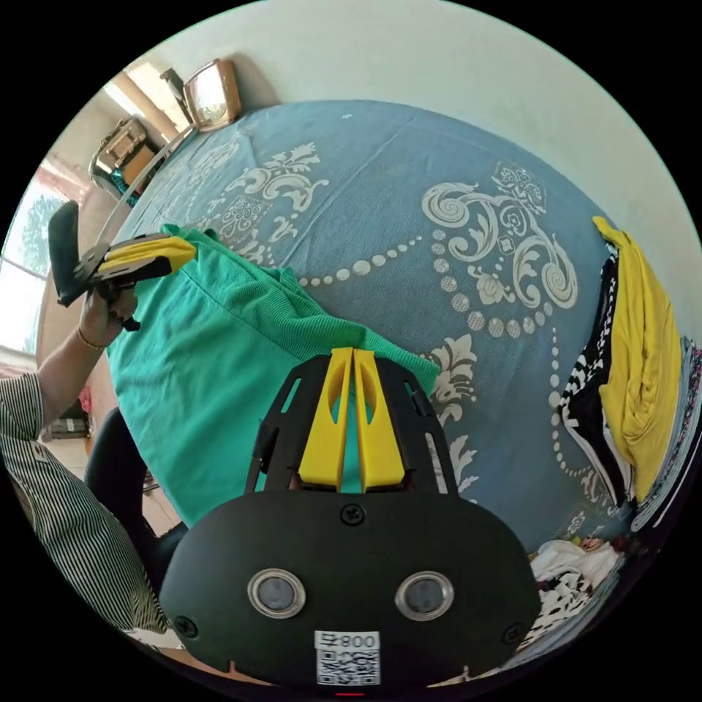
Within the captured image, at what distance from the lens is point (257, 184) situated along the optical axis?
12.32 inches

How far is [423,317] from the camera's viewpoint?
0.226 m

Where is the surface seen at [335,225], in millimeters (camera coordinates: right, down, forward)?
(-27, -193, 265)

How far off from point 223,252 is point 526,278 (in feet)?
1.548

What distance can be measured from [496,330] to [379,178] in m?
0.298

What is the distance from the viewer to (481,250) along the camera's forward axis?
223 millimetres

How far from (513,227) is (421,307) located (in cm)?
21.7

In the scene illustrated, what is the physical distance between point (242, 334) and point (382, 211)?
263mm

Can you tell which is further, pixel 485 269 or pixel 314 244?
pixel 314 244

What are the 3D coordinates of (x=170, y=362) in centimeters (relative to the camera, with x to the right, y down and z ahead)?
(-31.0, 0.8, 26.4)

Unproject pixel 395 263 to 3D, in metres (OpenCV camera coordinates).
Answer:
(0.052, -0.118, 0.241)

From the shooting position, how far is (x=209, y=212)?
333 millimetres

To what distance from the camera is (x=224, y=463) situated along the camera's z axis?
22.3 cm

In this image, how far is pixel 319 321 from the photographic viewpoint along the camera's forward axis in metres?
0.213

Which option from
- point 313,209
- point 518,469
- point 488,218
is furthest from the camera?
point 313,209

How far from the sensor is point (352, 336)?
216 millimetres

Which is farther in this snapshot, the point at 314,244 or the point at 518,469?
the point at 314,244

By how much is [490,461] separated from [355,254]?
1.015 ft

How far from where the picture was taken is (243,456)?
225 millimetres

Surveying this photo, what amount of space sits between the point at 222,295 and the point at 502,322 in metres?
0.386

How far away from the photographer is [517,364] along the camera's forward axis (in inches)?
7.88

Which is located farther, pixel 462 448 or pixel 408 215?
pixel 408 215

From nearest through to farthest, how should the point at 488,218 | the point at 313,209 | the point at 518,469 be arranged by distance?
the point at 518,469 → the point at 488,218 → the point at 313,209
